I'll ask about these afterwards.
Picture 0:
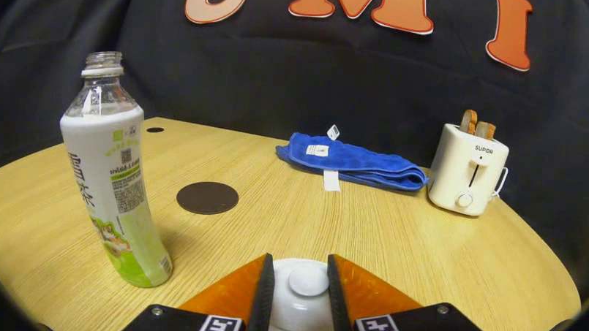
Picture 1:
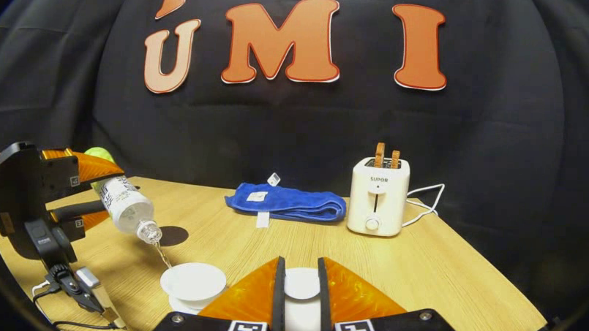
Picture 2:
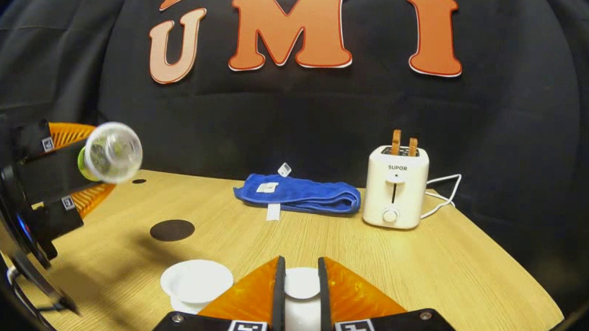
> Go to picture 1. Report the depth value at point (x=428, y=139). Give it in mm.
Around 536 millimetres.
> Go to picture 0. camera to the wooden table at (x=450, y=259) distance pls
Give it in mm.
Around 231 millimetres.
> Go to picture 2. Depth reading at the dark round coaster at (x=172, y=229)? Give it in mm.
Around 408 millimetres.
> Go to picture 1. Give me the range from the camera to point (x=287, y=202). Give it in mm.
Around 580 millimetres.
